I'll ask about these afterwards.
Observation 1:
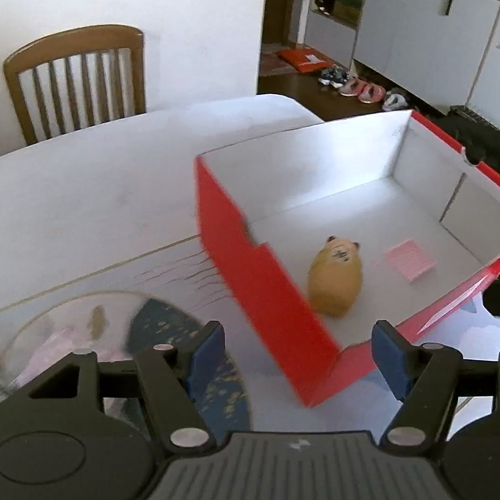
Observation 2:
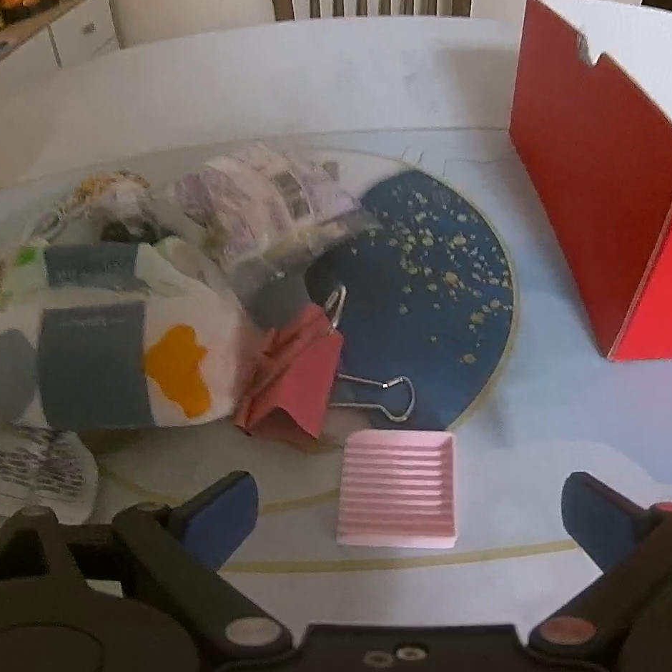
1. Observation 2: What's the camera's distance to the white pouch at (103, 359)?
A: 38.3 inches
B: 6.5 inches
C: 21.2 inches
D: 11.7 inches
B
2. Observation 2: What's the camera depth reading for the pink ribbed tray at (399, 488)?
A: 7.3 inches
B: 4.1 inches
A
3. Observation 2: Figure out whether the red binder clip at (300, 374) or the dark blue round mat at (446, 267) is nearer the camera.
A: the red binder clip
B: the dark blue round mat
A
